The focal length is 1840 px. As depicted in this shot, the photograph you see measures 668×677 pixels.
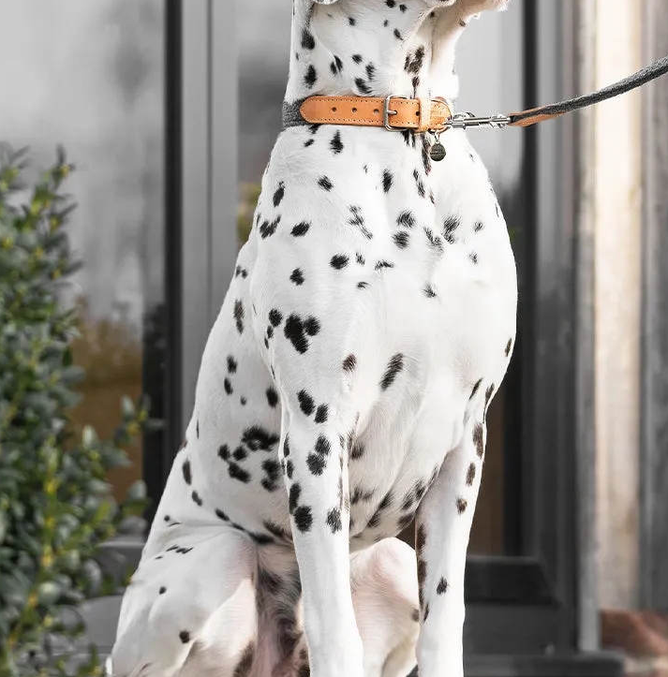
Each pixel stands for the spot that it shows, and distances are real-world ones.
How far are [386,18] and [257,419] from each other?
0.84 meters

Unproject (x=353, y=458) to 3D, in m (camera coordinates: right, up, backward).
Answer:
(0.04, -0.23, -3.54)

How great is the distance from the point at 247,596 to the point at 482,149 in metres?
2.20

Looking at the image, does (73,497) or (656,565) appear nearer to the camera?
(73,497)

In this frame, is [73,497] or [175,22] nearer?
[73,497]

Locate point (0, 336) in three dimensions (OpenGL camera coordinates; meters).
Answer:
(-0.43, 0.00, -2.41)

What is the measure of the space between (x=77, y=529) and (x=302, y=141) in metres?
1.33

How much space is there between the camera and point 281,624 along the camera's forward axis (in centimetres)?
379

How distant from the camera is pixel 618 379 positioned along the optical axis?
5710 millimetres

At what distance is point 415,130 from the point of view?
3.56 metres

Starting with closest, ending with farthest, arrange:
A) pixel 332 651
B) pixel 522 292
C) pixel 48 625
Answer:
pixel 48 625 < pixel 332 651 < pixel 522 292

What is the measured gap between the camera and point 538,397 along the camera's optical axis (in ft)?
18.1

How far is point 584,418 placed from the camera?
5.56 metres

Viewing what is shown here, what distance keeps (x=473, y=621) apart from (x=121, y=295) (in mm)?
1409

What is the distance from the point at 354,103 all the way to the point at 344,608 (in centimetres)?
96

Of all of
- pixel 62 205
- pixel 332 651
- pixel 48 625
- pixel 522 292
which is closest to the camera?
pixel 48 625

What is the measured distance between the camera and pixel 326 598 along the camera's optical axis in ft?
11.0

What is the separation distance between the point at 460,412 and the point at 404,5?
0.81m

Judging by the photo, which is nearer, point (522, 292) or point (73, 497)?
point (73, 497)

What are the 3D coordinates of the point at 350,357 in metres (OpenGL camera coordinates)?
(0.03, -0.03, -3.40)

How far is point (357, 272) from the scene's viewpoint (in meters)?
3.42

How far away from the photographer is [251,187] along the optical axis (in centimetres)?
515

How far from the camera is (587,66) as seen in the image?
5578mm
